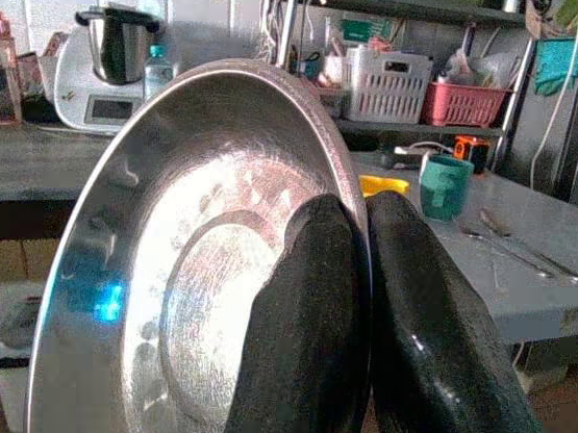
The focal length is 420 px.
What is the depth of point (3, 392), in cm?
98.0
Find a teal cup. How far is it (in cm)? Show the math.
Location: (444, 186)
Edges: (418, 181), (466, 193)
Size in the image = √((466 - 418)² + (193 - 181)²) = 49 px
Real size ≈ 7.5 cm
Depth = focal length × real size / size in the image = 420 × 7.5 / 49 = 64.3 cm
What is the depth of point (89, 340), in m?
0.18
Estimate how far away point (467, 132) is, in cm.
124.2
